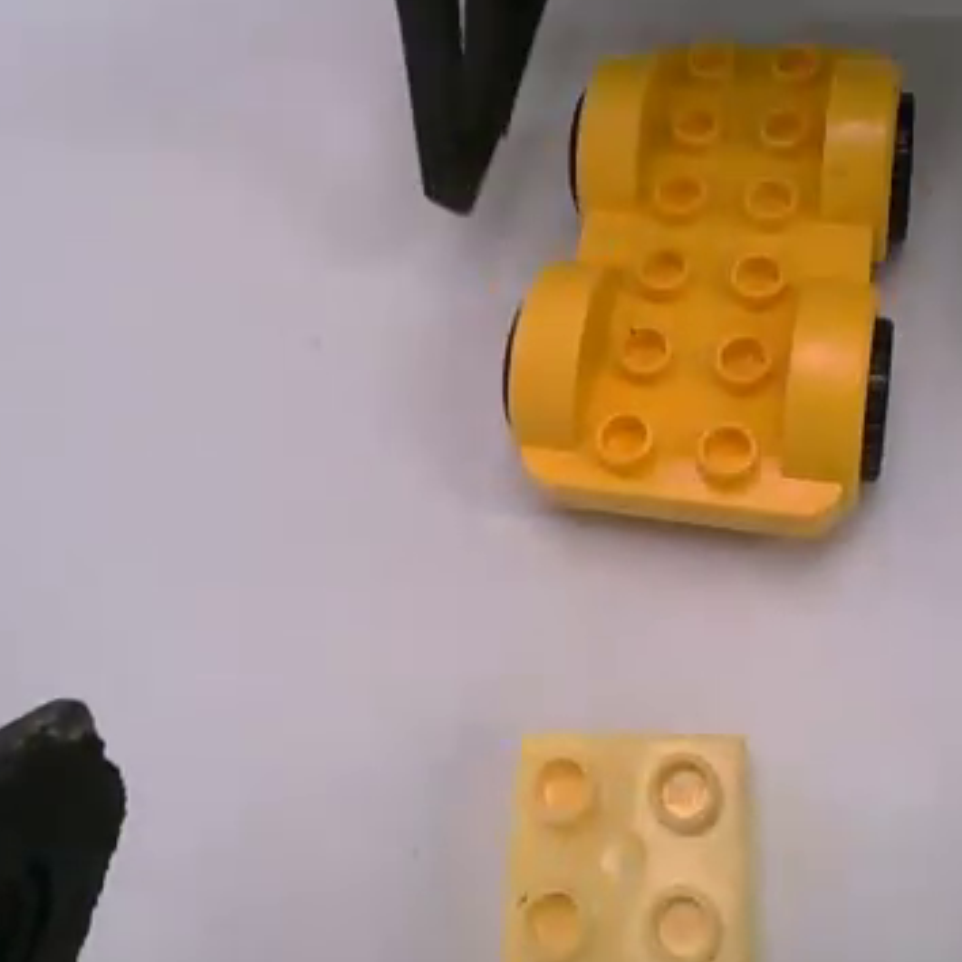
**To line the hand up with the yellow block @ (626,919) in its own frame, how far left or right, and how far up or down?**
0.002m right and 0.047m down.

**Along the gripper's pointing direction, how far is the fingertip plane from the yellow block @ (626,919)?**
About 0.020m.

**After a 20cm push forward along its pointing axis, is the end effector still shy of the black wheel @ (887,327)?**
No.

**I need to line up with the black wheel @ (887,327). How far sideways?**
0.042m right.

